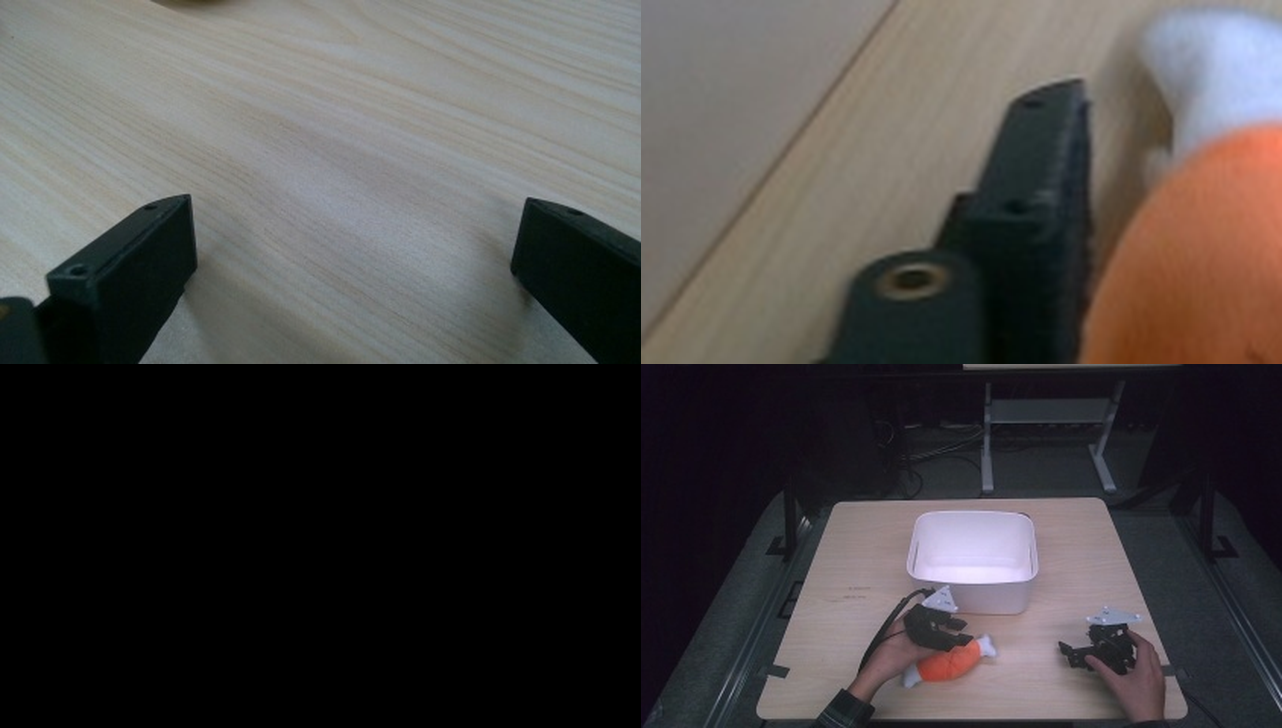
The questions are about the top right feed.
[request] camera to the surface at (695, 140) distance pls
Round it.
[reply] 15 cm
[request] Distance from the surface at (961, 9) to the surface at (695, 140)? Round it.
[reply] 6 cm
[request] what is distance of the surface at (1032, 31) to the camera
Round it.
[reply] 18 cm
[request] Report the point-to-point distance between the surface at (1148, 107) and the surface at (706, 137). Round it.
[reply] 9 cm
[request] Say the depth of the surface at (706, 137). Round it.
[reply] 15 cm
